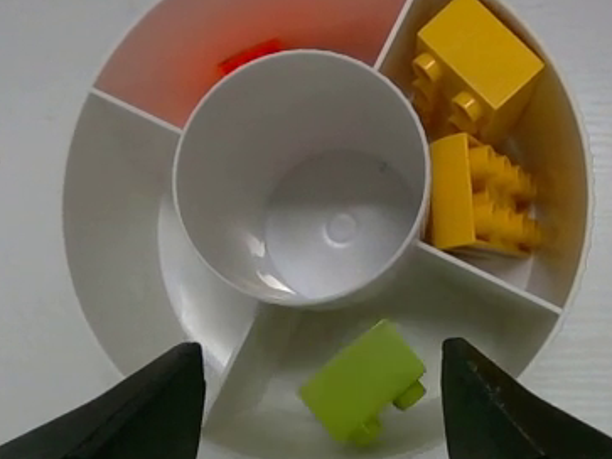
With respect to the gripper, is the lime green lego at (373, 375) located on the left or on the right?
[a] right [b] left
a
Given the gripper's current pointing direction, how far ahead of the fingertips is the lime green lego at (373, 375)?
[a] 3.0 centimeters [b] 1.6 centimeters
b
